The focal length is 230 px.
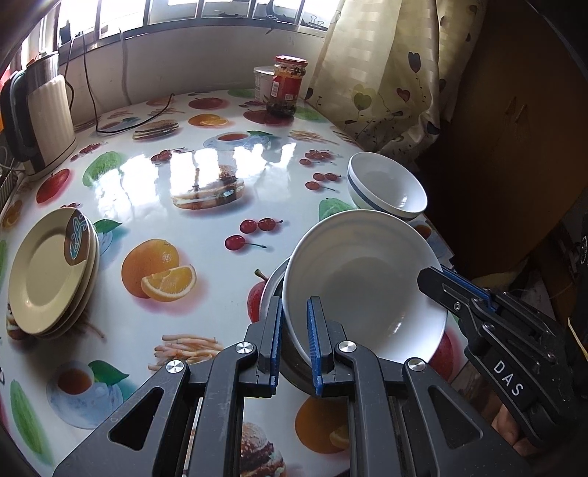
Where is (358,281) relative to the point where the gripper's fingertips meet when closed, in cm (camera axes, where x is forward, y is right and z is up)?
(3.0, 4.9, 0.9)

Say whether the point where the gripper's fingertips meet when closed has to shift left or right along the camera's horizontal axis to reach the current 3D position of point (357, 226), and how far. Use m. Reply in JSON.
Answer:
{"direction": "right", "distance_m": 0.045}

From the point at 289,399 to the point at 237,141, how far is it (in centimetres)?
35.9

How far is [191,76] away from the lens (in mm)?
433

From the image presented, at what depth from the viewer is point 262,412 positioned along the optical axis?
140mm

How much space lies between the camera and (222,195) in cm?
25.8

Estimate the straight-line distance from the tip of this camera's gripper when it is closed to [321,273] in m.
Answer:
0.032

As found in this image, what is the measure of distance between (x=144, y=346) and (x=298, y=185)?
26.0cm

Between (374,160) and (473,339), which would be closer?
(473,339)

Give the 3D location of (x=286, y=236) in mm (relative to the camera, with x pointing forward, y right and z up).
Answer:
(243, -6, 11)

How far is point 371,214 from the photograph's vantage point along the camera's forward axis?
149 mm

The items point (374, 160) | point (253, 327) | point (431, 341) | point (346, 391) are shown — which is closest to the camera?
point (346, 391)

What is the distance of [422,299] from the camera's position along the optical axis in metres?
0.144

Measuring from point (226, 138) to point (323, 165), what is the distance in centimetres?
16.7

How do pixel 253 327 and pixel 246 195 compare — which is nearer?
pixel 253 327

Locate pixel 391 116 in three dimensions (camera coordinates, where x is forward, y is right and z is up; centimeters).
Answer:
(53.0, 28.6, 37.5)

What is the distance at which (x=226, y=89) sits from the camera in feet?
1.646

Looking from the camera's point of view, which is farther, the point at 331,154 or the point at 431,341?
the point at 331,154

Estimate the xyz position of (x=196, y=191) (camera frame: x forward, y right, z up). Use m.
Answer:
(0.254, -0.118, 0.067)

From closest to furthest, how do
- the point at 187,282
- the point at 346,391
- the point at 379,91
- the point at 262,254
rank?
the point at 346,391 → the point at 187,282 → the point at 262,254 → the point at 379,91

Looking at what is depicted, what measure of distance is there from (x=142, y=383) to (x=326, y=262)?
0.177 metres

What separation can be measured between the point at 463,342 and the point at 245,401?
0.850 feet

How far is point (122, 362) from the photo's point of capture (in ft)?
0.431

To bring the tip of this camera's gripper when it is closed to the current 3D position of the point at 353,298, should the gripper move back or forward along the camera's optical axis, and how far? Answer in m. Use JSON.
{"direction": "forward", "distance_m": 0.028}

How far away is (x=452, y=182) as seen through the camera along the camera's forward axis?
77.2 cm

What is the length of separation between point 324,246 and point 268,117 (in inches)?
15.08

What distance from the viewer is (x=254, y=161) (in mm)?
310
